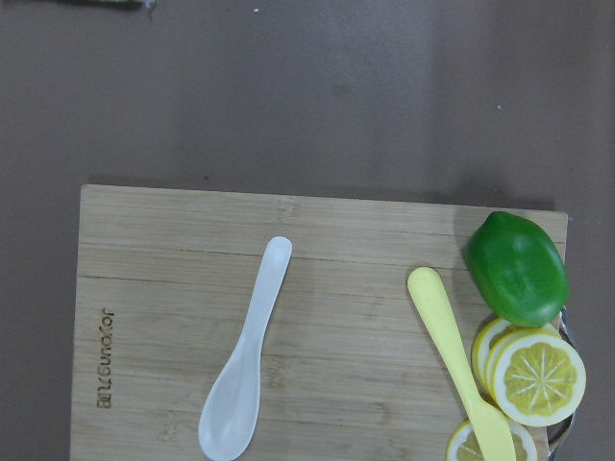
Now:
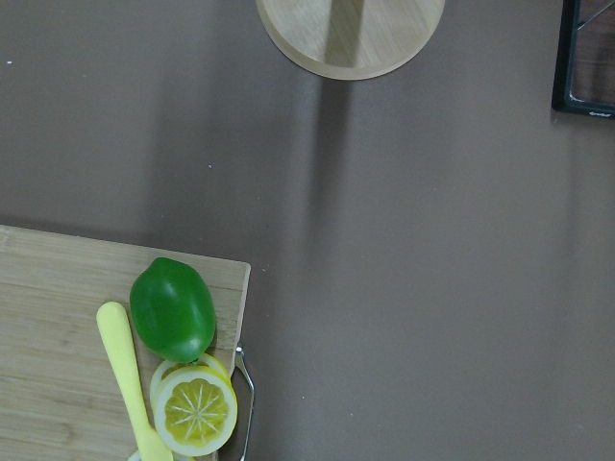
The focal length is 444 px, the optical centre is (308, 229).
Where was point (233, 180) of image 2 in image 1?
[528, 121]
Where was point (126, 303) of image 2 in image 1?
[437, 268]
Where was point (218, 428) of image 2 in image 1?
[566, 394]
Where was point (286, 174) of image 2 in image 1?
[588, 109]
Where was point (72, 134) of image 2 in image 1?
[339, 86]
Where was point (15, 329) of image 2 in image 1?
[313, 307]
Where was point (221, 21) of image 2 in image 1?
out of view
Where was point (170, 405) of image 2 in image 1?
[509, 374]
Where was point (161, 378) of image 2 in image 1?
[490, 346]
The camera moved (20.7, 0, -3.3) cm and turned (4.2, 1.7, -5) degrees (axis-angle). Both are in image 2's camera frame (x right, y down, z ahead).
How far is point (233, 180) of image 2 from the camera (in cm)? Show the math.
In image 1: (528, 121)
Lens distortion: small
Corrected for the turn = (528, 121) rotated by (-4.2, -1.7, 5) degrees = (516, 175)
Disparity in x = 516 − 233 = 283 px
Pixels from centre = 516 − 308 = 208 px
Depth = (focal length × move right − pixels from centre × move ahead) ÷ disparity = (444 × 20.7 − 208 × (-3.3)) ÷ 283 = (9190.8 − (-686.4)) ÷ 283 = 9877.2 ÷ 283 = 34.9 cm
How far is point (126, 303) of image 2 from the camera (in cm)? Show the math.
In image 1: (437, 268)
Lens distortion: small
Corrected for the turn = (437, 268) rotated by (-4.2, -1.7, 5) degrees = (419, 311)
Disparity in x = 419 − 126 = 293 px
Pixels from centre = 419 − 308 = 111 px
Depth = (focal length × move right − pixels from centre × move ahead) ÷ disparity = (444 × 20.7 − 111 × (-3.3)) ÷ 293 = (9190.8 − (-366.3)) ÷ 293 = 9557.1 ÷ 293 = 32.6 cm
